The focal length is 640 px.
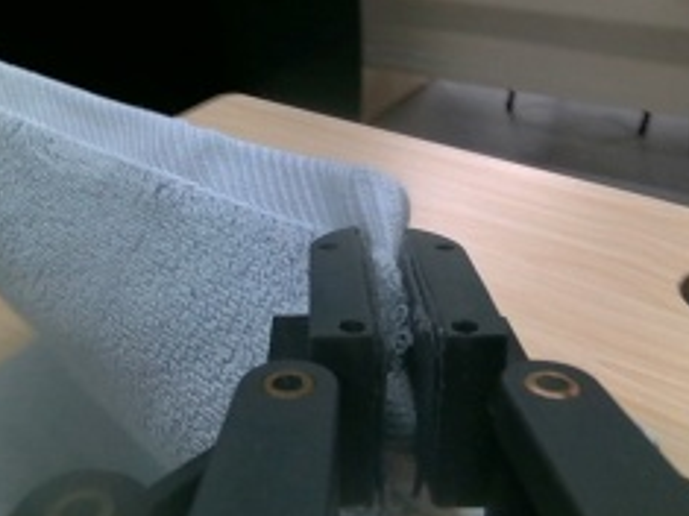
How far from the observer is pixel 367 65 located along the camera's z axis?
73.57 inches

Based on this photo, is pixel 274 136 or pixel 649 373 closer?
pixel 649 373

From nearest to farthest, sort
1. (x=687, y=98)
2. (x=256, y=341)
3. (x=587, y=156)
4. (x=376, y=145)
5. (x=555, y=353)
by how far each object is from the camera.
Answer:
(x=256, y=341) < (x=555, y=353) < (x=376, y=145) < (x=687, y=98) < (x=587, y=156)

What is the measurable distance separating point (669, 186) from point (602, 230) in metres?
1.374

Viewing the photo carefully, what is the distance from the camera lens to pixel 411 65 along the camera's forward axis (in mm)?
1778

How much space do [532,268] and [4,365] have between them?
0.352 m

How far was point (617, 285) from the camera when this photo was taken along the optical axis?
40.3 cm

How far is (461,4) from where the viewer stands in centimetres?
158.3

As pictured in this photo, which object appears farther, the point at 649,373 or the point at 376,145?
the point at 376,145

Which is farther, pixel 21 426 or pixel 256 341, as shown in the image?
pixel 21 426

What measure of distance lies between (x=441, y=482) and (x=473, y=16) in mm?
1658

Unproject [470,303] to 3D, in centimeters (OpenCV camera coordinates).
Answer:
(1.7, 0.6, 8.4)

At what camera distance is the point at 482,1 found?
1.545m

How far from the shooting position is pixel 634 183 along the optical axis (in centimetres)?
167.4

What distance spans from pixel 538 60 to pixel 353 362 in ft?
5.302

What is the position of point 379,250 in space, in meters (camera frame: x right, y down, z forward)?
(0.006, -0.001, 0.105)

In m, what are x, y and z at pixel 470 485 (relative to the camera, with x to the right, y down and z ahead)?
(0.015, 0.028, 0.079)

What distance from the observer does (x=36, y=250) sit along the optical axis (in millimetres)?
193

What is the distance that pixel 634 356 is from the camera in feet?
1.170

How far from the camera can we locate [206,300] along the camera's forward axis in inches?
5.14

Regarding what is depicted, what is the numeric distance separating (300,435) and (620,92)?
1592mm

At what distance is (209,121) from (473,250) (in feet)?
1.193

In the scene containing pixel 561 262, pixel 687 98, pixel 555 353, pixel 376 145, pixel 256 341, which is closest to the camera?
pixel 256 341
